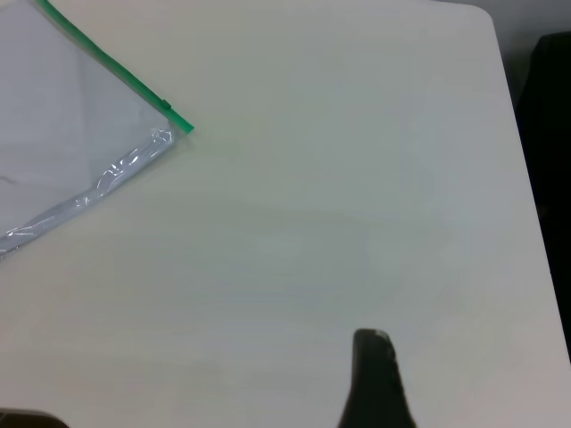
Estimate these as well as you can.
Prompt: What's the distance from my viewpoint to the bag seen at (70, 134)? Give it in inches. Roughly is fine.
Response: approx. 23 in

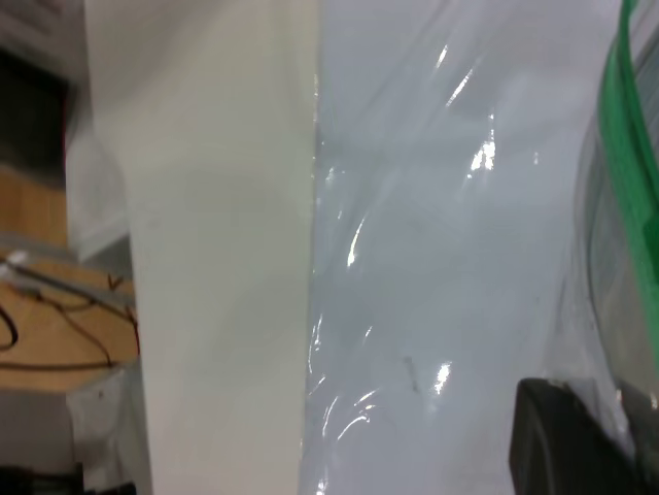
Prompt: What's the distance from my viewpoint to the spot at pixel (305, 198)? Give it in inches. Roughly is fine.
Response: approx. 12 in

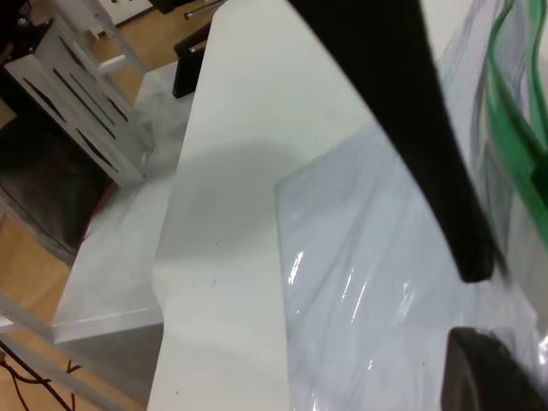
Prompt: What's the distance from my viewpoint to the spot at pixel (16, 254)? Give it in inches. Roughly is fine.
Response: approx. 79 in

